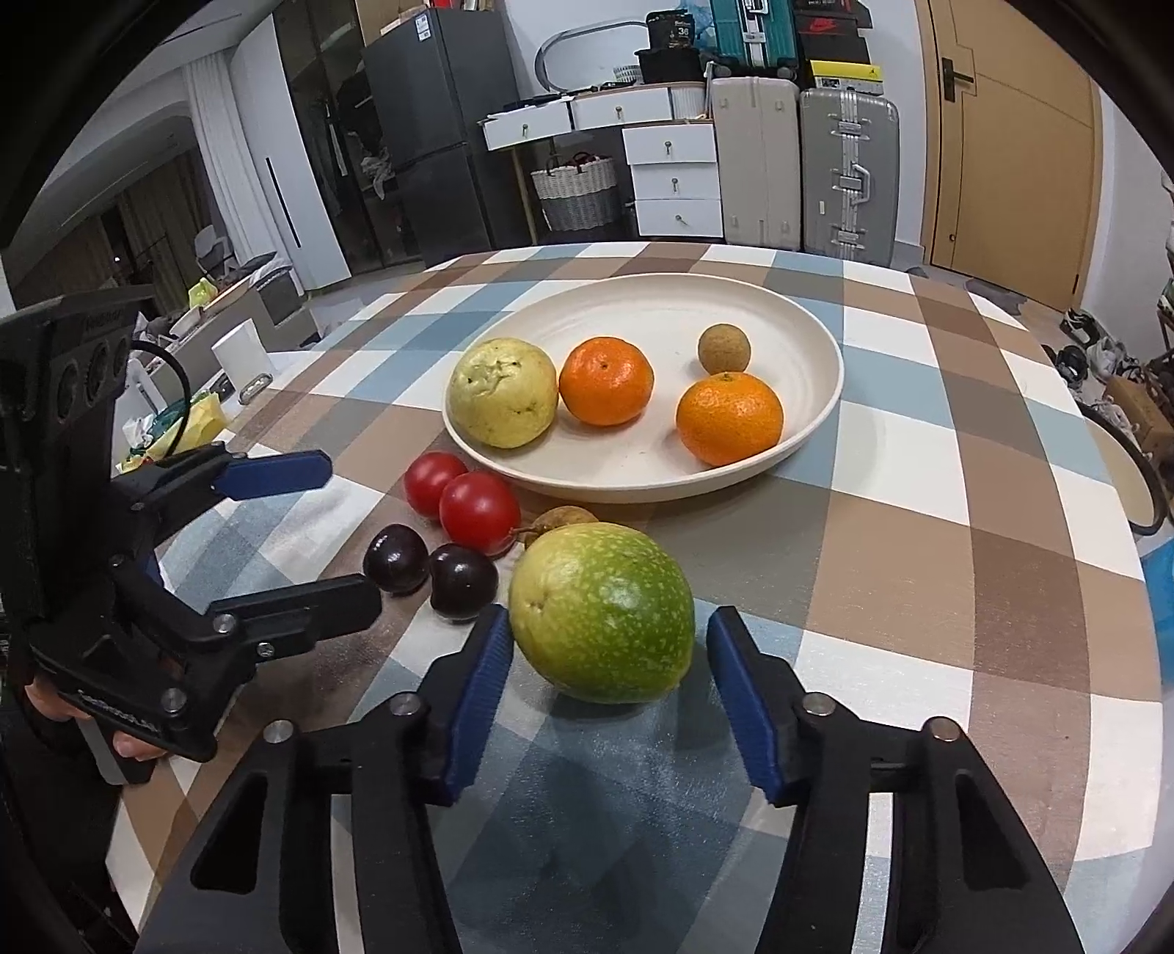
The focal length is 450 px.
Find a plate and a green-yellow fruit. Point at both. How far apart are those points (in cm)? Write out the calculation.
Plate: at (637, 461), depth ≈ 18.9 cm
Green-yellow fruit: at (503, 385), depth ≈ 17.0 cm
Gap across the image ≈ 6.1 cm
Depth gap = 18.9 − 17.0 = 1.9 cm
Straight-line distance = √(gap across the image² + depth gap²) = √(6.1² + 1.9²) = 6.4 cm
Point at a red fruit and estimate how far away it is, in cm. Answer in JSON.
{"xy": [430, 472], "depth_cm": 17.3}
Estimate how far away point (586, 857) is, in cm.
9.6
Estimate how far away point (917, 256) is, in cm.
143.8
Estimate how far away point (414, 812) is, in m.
0.051
